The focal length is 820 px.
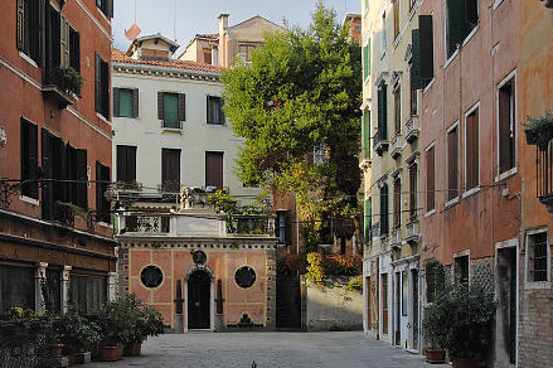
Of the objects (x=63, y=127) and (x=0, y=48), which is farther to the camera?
(x=63, y=127)

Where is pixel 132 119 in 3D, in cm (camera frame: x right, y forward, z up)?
(-739, 4222, 335)

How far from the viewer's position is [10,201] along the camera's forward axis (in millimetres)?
17938

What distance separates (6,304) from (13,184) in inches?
106

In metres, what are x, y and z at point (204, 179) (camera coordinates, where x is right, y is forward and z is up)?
(-3.79, 43.39, 0.23)

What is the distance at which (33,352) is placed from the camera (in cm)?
1537

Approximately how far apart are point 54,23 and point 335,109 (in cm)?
2052

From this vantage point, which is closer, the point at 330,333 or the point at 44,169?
the point at 44,169

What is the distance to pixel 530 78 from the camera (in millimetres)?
13793

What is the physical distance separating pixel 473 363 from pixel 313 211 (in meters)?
24.7

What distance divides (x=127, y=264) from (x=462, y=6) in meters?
22.6

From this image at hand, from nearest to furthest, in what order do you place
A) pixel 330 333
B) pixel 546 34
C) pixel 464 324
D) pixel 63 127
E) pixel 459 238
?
pixel 546 34 → pixel 464 324 → pixel 459 238 → pixel 63 127 → pixel 330 333

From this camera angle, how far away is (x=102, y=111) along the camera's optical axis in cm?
2692

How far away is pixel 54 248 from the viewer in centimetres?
2114

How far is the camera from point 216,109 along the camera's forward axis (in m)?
44.3

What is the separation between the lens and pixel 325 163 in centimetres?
4075

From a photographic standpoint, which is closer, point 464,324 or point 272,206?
point 464,324

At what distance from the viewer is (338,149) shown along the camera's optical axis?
4087cm

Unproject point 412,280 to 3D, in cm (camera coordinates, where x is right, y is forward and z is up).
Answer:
(387, 2385, -276)

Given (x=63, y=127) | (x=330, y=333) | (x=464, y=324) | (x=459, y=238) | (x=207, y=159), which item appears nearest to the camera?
(x=464, y=324)

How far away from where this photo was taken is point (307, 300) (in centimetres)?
3805

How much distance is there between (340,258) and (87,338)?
74.6 feet

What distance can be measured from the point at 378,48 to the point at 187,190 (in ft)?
38.6
